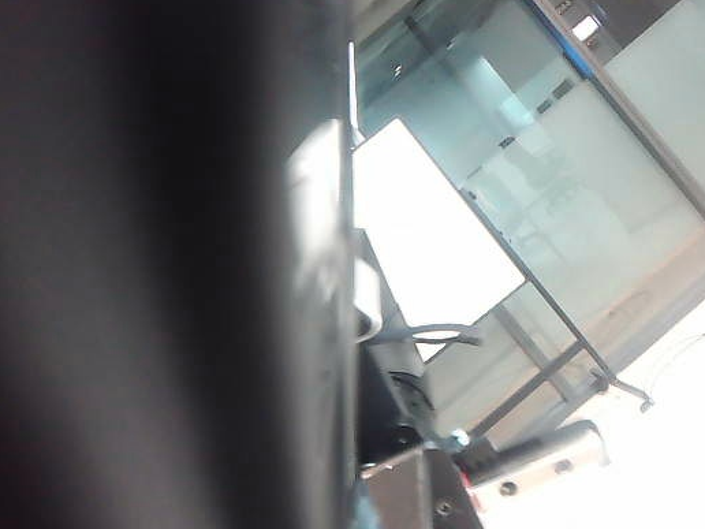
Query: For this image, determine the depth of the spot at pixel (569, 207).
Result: roughly 2.95 m
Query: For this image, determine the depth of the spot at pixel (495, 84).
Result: roughly 3.03 m
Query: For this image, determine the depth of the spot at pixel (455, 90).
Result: roughly 3.06 m
